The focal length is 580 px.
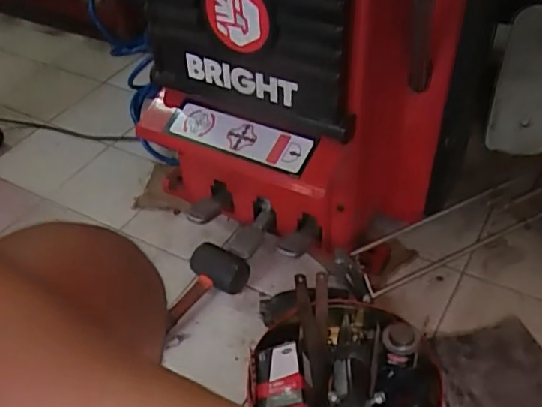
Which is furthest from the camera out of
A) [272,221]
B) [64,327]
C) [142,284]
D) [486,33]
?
[272,221]

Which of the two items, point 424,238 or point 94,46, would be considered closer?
point 424,238

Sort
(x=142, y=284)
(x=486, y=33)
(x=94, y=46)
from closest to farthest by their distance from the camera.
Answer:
(x=142, y=284) → (x=486, y=33) → (x=94, y=46)

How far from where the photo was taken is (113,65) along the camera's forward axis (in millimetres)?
1417

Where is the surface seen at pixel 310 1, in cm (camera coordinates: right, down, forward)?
(4.8, -24.5, 71.4)

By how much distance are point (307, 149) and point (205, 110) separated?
18.6 cm

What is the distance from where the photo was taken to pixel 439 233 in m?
1.044

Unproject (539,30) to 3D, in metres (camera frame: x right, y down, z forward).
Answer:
(0.373, -0.239, 0.819)

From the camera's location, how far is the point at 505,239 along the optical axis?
40.46 inches

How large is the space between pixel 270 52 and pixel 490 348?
1.755 feet

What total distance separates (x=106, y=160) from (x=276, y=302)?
1.783 ft

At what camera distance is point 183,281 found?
976 mm

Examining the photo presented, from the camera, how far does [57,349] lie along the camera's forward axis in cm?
24.9

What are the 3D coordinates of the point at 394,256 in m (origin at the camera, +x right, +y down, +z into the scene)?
(0.216, 0.093, 1.012)

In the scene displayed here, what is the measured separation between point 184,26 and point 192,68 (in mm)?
66

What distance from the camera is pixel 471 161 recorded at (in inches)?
46.79

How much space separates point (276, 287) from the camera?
0.952m

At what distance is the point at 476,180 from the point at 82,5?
41.45 inches

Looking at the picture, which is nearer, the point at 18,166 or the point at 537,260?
the point at 537,260

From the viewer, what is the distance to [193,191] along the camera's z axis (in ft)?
3.530

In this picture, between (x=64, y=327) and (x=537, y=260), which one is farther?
(x=537, y=260)

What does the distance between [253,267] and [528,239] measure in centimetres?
48.7

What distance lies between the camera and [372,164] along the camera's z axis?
3.810ft
